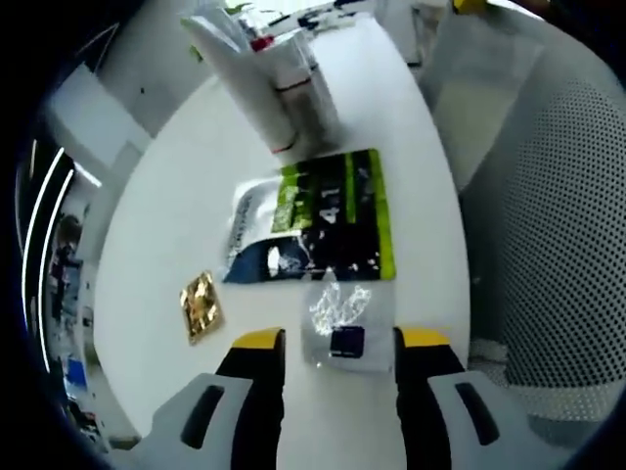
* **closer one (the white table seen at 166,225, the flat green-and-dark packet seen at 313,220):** the flat green-and-dark packet
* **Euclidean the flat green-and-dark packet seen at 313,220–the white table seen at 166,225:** 0.265 metres
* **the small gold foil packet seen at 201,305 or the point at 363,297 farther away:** the small gold foil packet seen at 201,305
